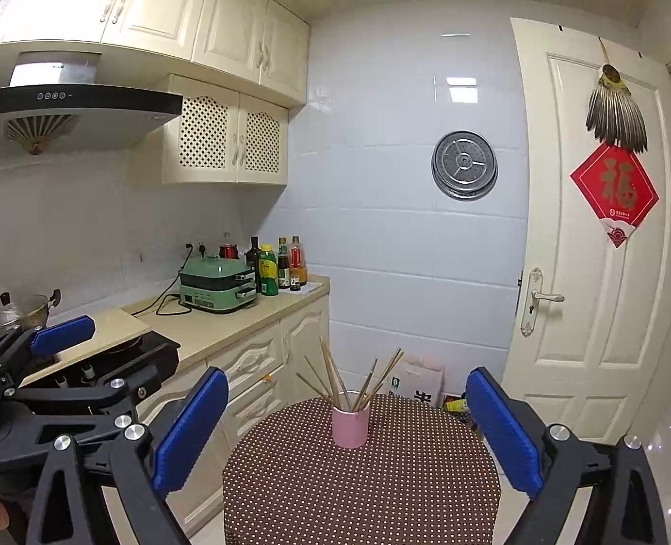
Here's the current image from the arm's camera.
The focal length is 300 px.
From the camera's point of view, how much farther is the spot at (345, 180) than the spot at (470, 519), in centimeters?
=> I'd say 103.8 cm.
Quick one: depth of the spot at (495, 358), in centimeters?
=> That's 119.6 cm.
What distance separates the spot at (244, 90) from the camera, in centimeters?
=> Maybe 111.1 cm.
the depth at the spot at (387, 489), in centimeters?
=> About 44.9 cm from the camera.
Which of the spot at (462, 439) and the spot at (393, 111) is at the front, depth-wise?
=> It looks like the spot at (462, 439) is nearer.
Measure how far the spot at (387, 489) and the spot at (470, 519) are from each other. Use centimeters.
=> Around 17.2 cm, point to point.
